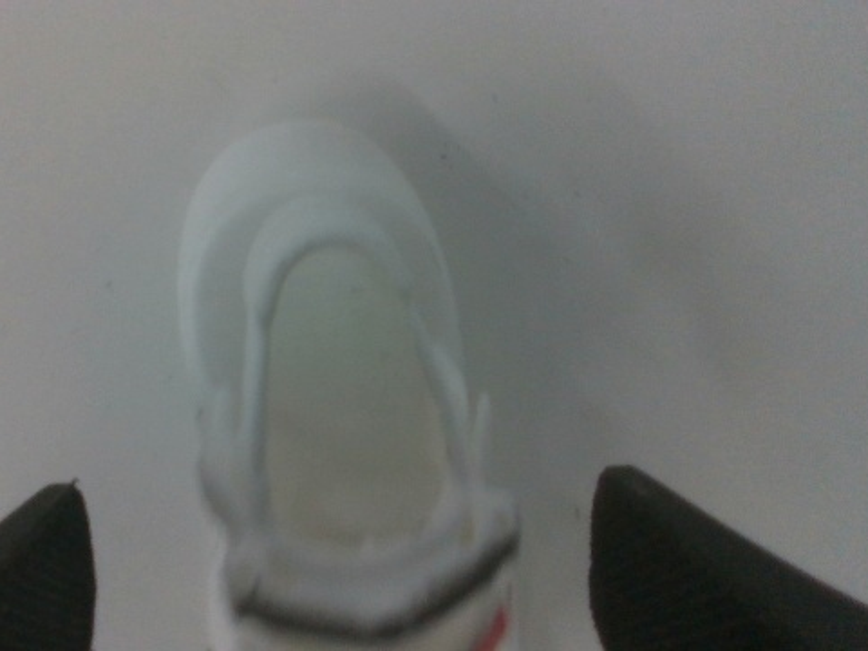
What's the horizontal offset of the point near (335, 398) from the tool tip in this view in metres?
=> 0.001 m left, more or less.
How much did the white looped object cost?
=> Can't tell from the photo.
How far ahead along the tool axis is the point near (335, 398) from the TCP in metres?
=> About 0.050 m.
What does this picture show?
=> A blurry close-up shows a white, plastic-looking object with a rounded loop against a pale surface, with dark gripper fingers at the lower left and right edges.
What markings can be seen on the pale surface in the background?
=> It has a few small dark specks scattered over it.
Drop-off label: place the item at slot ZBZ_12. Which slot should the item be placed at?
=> The item should go at slot ZBZ_12.
